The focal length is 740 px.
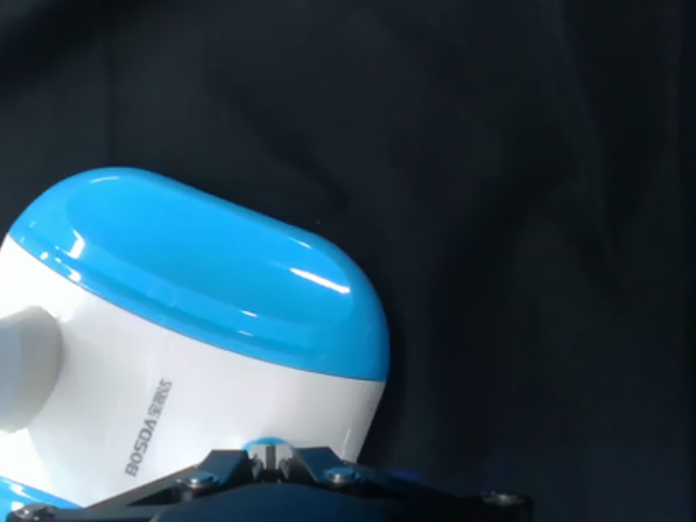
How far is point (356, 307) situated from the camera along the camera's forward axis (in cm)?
27.4

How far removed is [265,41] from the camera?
0.989ft

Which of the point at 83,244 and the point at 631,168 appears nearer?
the point at 83,244

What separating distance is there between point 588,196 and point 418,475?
0.411 feet

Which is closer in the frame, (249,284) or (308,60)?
(249,284)

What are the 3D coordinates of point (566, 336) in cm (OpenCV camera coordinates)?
(8.3, 2.9, 29.3)

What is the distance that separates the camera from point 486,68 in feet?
0.989

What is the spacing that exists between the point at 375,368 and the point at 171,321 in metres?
0.076

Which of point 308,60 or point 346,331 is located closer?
point 346,331

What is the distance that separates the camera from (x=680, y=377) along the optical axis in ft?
0.957

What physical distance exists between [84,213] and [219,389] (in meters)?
0.084

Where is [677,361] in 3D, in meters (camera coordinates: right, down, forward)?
(0.123, 0.038, 0.292)

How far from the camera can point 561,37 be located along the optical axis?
0.994 ft

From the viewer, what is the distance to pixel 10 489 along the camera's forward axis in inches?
10.09

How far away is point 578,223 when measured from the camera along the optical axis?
0.296 metres

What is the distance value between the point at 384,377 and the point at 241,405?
54 millimetres

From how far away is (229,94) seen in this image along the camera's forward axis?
300 millimetres

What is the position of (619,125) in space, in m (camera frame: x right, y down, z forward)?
(0.105, -0.053, 0.300)

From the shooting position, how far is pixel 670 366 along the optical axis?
29.2 centimetres

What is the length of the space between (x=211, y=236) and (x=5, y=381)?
8.7 cm

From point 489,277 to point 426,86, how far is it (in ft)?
0.262
